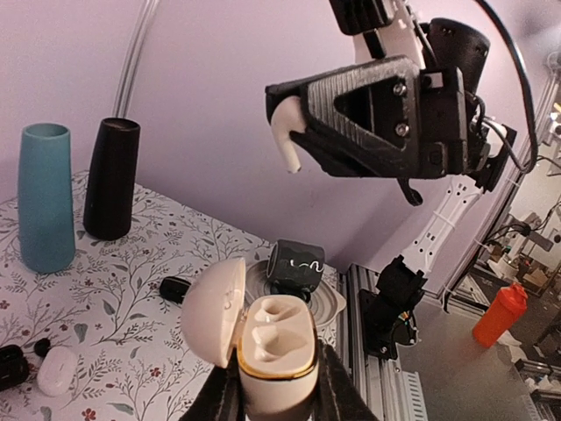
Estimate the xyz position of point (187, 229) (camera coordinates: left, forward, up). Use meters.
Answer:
(0.199, 0.636, -0.050)

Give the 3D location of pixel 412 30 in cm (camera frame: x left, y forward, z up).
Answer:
(-8.5, 15.3, 11.1)

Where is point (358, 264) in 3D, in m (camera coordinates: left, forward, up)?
(-0.212, 0.752, -0.151)

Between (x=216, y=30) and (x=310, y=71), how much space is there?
0.251 meters

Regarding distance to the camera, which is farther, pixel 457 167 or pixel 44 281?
pixel 44 281

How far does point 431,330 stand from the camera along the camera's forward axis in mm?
587

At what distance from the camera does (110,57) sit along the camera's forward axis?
1.956 feet

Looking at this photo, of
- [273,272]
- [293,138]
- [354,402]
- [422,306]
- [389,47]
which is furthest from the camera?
[422,306]

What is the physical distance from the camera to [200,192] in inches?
30.22

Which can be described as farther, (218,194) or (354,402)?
(218,194)

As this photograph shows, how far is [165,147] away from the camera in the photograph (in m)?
0.746

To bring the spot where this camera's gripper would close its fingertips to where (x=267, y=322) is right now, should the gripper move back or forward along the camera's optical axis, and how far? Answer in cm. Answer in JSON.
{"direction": "back", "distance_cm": 1.9}

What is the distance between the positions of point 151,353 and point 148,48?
71.3 centimetres

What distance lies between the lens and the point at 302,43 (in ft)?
1.980

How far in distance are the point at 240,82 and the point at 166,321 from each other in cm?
53.5

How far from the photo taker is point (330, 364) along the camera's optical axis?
0.255 feet

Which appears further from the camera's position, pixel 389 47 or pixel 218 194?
pixel 218 194

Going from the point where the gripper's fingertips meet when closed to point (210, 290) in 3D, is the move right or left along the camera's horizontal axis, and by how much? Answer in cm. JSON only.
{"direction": "left", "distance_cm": 1.7}

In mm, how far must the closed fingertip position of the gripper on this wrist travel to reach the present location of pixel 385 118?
122

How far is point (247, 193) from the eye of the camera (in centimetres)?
74.3

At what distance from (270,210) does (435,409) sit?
1.880 ft

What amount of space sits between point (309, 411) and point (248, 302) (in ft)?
1.406

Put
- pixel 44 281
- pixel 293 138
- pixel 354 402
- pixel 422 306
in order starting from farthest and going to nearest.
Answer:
pixel 422 306 → pixel 44 281 → pixel 293 138 → pixel 354 402

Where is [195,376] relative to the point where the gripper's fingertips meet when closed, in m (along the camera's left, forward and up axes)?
(0.105, 0.237, -0.165)

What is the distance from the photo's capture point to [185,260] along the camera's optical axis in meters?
0.538

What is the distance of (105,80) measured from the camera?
62.0cm

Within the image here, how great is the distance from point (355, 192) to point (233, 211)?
311mm
